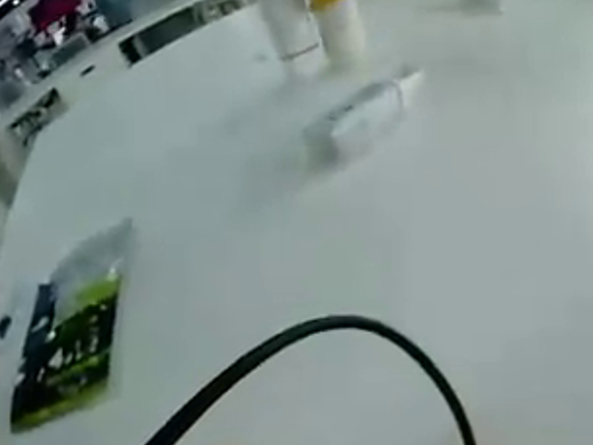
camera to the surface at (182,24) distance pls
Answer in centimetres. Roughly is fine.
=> 268 cm
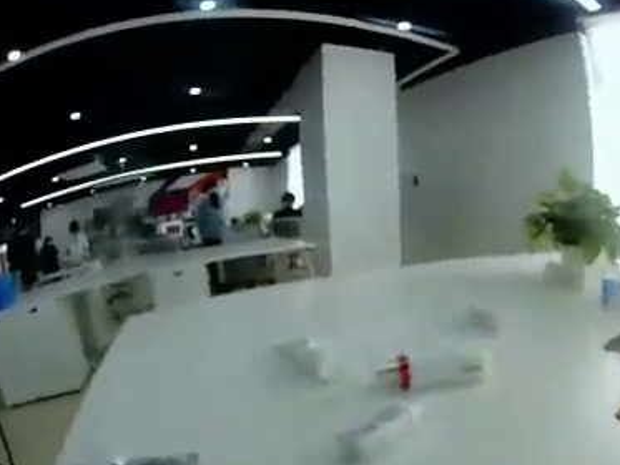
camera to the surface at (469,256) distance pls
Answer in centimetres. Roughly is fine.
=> 302 cm
